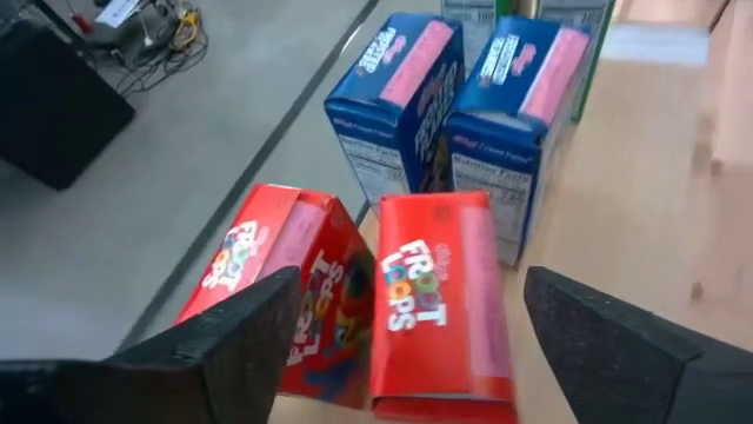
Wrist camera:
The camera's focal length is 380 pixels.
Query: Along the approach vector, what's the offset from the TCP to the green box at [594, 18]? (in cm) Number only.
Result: 14.6
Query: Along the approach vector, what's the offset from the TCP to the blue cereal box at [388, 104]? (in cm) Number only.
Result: 7.5
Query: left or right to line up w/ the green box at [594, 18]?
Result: right
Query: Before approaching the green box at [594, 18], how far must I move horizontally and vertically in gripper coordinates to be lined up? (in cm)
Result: right: 11.3 and up: 8.8
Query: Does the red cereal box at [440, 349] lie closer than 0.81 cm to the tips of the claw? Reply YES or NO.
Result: NO
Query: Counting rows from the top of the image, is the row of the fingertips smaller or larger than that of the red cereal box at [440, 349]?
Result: smaller
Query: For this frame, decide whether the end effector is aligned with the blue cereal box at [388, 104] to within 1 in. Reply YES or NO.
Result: NO
